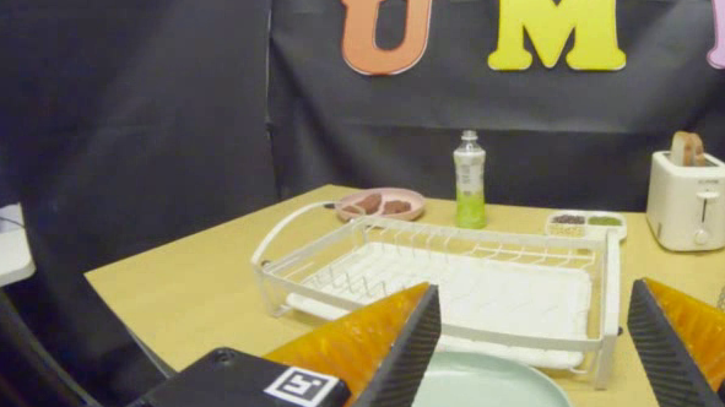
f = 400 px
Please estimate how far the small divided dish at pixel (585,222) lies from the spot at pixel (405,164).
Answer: I get 53 centimeters.
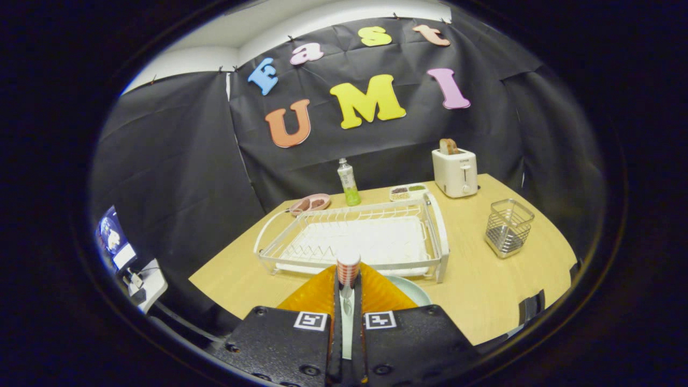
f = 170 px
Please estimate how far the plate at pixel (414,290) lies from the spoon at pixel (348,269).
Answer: I get 19 centimeters.
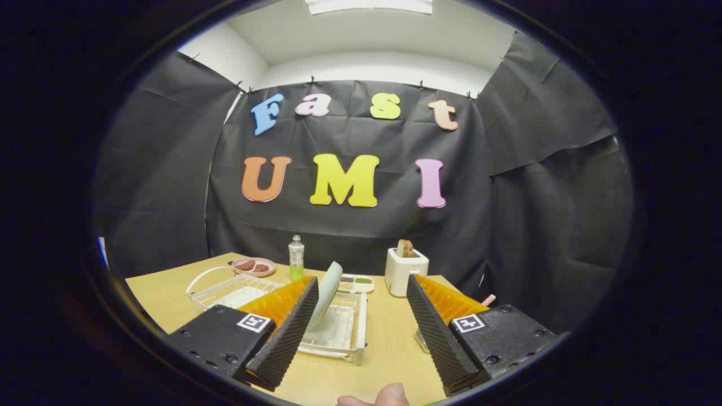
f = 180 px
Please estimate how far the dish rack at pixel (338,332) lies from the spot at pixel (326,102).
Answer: I get 129 centimeters.
